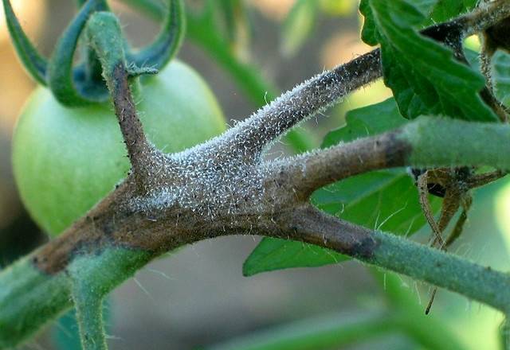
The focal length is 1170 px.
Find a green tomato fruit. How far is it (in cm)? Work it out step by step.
Position in the image: (97, 145)
Endpoints: (17, 183), (210, 91)
Apparent size = sqrt((210 - 17)^2 + (183 - 91)^2) = 214 px
Real size: about 4.3 cm
Distance from the camera = focal length * real size / apparent size = 1170 * 4.3 / 214 = 23.5 cm
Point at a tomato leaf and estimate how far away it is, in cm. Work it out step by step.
Position in the image: (351, 199)
Endpoints: (249, 275), (406, 121)
Apparent size = sqrt((406 - 249)^2 + (275 - 121)^2) = 220 px
Real size: about 4.0 cm
Distance from the camera = focal length * real size / apparent size = 1170 * 4.0 / 220 = 21.3 cm
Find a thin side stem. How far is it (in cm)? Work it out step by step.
Position in the image: (119, 87)
Endpoints: (99, 12), (143, 174)
Apparent size = sqrt((143 - 99)^2 + (174 - 12)^2) = 168 px
Real size: about 2.6 cm
Distance from the camera = focal length * real size / apparent size = 1170 * 2.6 / 168 = 18.1 cm
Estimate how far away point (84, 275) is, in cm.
19.5
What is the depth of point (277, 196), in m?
0.178
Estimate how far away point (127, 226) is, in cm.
19.4
